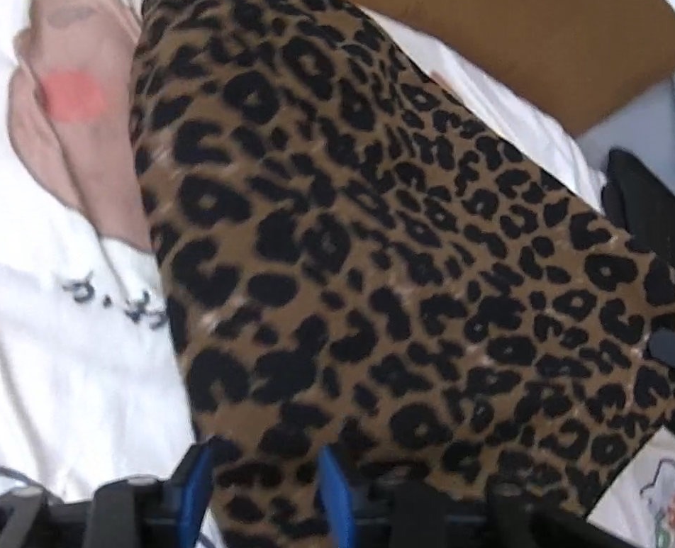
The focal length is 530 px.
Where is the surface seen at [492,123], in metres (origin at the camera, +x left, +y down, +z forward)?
(-0.131, -0.126, 0.414)

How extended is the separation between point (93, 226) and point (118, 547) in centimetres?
15.9

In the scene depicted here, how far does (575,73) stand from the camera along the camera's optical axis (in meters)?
0.414

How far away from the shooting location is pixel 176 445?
179mm

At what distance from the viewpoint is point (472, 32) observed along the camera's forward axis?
1.323ft

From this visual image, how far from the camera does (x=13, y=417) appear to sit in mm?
153

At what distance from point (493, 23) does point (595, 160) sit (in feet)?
0.626

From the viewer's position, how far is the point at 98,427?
0.168 metres

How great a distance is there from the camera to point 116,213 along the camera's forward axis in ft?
0.674

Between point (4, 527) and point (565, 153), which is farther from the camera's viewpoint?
point (565, 153)

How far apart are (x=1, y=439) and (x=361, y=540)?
5.29 inches

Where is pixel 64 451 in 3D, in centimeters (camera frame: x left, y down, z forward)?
(9.5, 6.1, 15.8)

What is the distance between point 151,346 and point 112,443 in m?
0.041

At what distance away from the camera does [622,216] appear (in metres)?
0.471

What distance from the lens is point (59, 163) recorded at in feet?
0.661

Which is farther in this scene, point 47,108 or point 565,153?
point 565,153

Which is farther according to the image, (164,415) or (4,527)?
(164,415)
